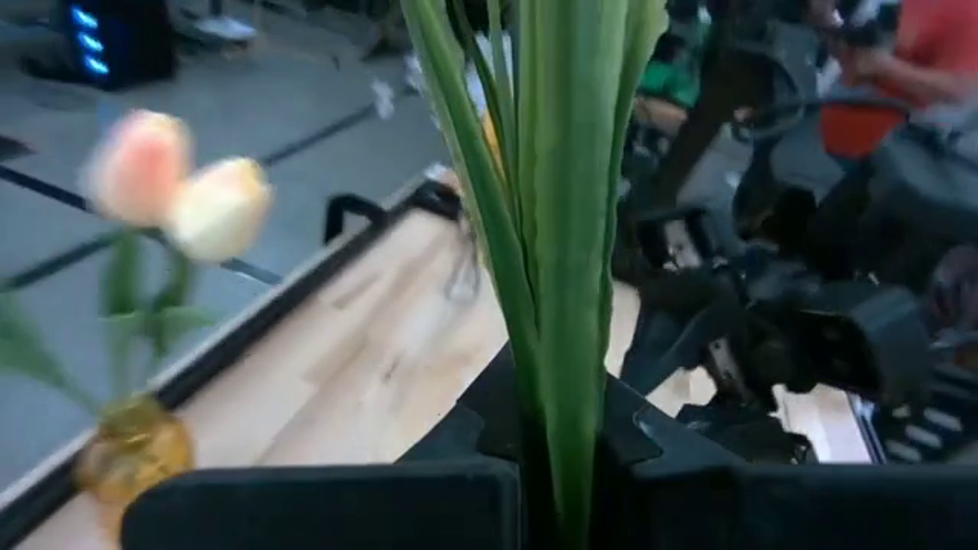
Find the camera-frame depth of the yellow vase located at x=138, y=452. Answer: Approximately 0.311 m.
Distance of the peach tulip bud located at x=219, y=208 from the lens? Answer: Approximately 0.193 m.
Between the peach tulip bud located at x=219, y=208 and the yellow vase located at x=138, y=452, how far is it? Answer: Approximately 0.216 m.
